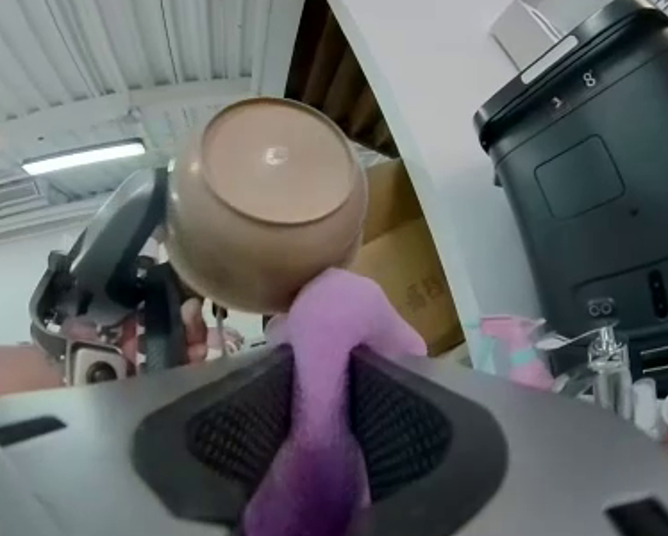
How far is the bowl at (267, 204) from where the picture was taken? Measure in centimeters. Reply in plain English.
9.6 centimeters or so.
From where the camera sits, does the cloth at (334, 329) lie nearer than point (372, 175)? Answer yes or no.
yes
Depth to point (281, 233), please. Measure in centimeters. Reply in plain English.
Somewhere near 9.8 centimeters.
